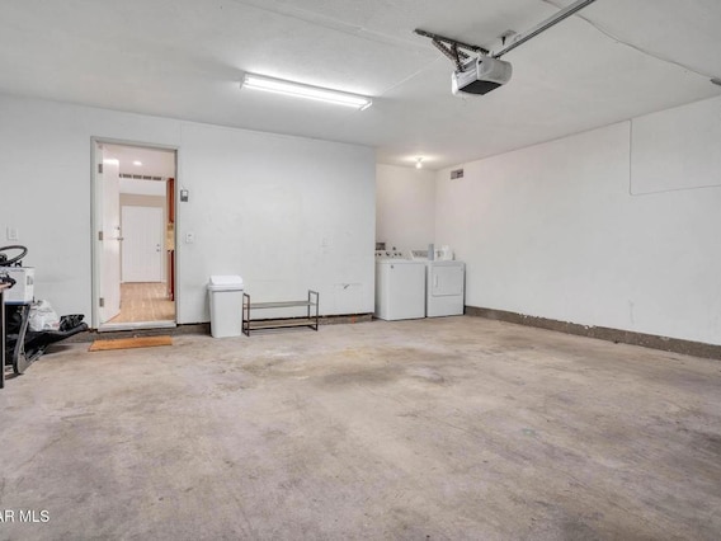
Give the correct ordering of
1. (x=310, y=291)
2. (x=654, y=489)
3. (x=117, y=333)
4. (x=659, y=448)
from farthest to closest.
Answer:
(x=310, y=291), (x=117, y=333), (x=659, y=448), (x=654, y=489)

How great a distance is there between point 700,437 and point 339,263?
14.5ft

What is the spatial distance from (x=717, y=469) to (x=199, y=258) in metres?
4.97

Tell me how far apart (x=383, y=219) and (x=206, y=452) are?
5.58m

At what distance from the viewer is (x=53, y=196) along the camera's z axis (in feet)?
14.3

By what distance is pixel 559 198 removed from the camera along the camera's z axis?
17.9 feet

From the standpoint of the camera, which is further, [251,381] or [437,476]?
[251,381]

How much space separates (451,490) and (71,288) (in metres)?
4.53

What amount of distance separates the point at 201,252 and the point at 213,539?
13.4 ft

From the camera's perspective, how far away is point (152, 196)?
1080 cm

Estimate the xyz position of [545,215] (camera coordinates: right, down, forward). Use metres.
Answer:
(2.60, -0.78, 5.64)

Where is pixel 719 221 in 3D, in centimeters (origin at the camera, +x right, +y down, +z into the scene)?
(353, -48, 393)

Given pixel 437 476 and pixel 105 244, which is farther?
pixel 105 244

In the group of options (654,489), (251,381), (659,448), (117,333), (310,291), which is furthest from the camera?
(310,291)

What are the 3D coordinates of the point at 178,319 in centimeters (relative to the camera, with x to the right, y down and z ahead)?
(-221, 59, 493)

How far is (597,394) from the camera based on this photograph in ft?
9.68

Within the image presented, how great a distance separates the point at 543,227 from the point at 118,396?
533cm

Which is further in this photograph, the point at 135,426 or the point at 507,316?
the point at 507,316

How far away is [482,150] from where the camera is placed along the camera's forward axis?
20.0 ft

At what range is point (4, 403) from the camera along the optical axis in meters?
2.67

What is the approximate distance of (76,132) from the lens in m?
4.44

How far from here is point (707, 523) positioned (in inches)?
59.9

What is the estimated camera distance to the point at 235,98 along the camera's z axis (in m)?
4.15
